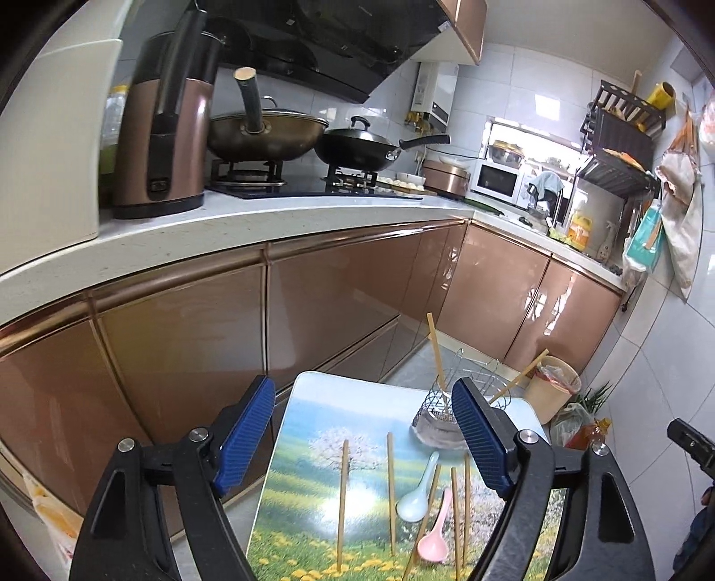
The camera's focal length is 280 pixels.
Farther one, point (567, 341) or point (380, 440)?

Point (567, 341) is more distant.

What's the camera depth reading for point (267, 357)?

Point (267, 357) sits about 48.4 cm away.

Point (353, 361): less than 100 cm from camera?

yes

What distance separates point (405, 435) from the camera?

The depth is 48.4 cm.

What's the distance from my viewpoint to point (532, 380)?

The camera is 114.4 cm from point (532, 380).

